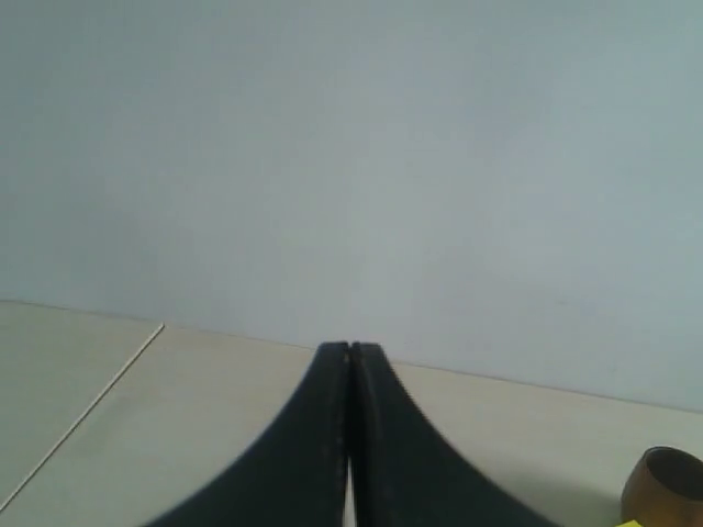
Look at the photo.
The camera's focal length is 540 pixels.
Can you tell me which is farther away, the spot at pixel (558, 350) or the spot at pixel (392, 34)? The spot at pixel (558, 350)
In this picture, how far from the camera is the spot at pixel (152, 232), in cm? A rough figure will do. 70 centimetres
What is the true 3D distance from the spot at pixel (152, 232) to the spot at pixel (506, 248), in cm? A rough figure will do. 44 centimetres
